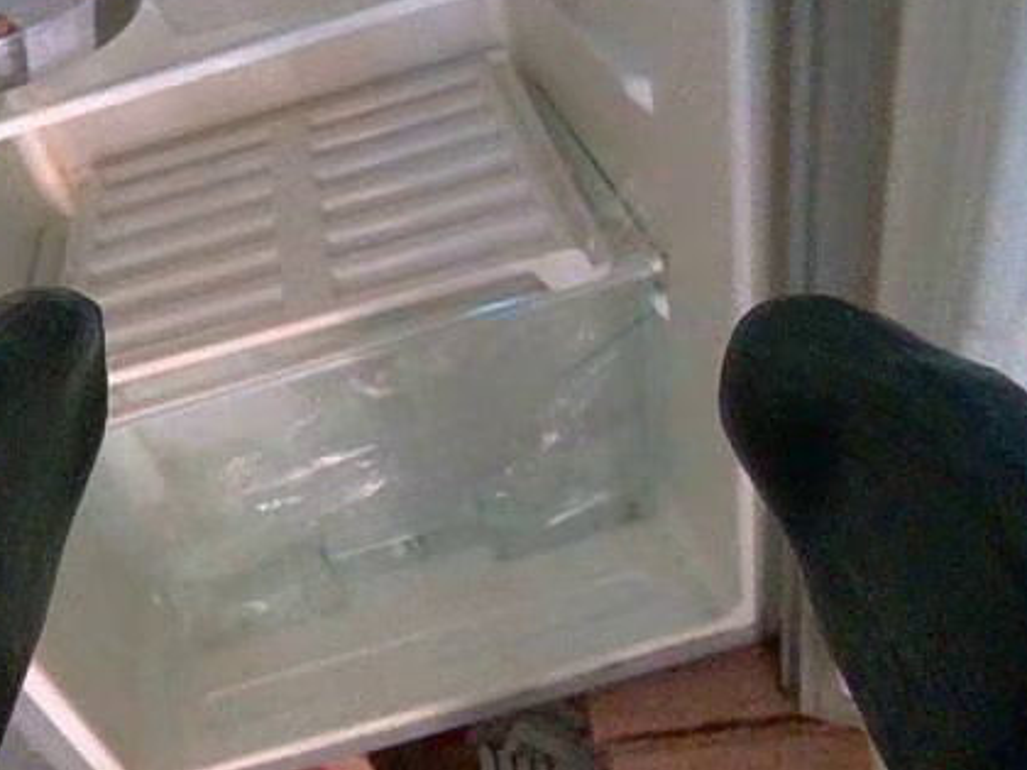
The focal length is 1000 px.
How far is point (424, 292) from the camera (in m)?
0.517
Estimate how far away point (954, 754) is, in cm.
7.1
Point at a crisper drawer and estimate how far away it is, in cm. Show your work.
Location: (372, 519)
Endpoints: (251, 123), (411, 731)
Size in pixels = √((411 - 251)² + (731 - 123)²) = 629 px
True size ≈ 40.6 cm
Depth = focal length × true size / size in pixels = 1000 × 40.6 / 629 = 64.5 cm
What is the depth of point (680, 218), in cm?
48.2
